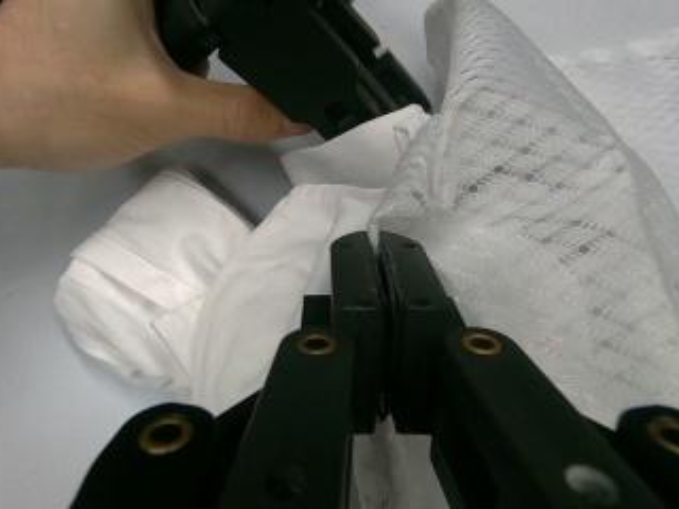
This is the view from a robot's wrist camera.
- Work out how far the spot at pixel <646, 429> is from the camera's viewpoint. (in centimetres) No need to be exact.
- 6 centimeters
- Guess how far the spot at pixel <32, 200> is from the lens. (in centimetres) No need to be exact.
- 23 centimeters
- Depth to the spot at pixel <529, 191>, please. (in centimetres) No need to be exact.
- 13 centimeters
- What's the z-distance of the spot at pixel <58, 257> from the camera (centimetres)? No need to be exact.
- 22 centimeters
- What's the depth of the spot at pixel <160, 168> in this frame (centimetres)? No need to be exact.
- 23 centimeters
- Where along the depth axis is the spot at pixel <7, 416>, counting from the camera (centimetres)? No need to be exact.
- 19 centimeters
